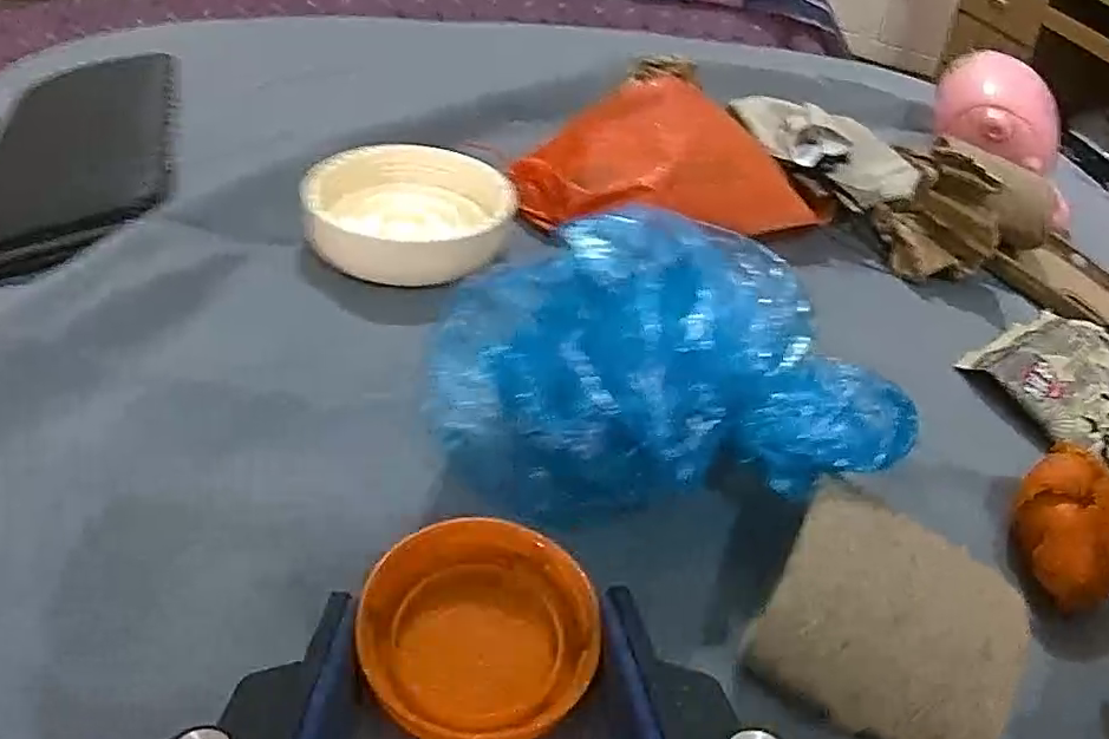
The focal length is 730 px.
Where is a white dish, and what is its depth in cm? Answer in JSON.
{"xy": [413, 217], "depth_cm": 20.9}
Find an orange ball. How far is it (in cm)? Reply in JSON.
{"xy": [1076, 516], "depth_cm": 12.9}
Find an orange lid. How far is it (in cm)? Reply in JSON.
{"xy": [478, 622], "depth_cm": 11.9}
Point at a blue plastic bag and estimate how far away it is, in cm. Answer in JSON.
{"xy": [591, 378], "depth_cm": 12.6}
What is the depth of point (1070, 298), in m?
0.240
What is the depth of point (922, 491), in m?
0.159
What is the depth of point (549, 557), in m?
0.120
